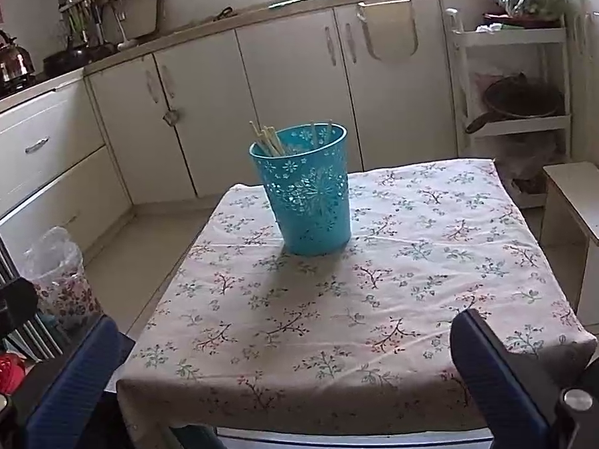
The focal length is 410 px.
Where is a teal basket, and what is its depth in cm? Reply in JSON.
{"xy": [305, 185], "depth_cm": 52.8}
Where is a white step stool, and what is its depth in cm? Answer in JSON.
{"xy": [593, 233], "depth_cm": 69.1}
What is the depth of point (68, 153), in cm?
153.9
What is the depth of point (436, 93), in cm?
136.6
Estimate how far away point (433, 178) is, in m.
0.70
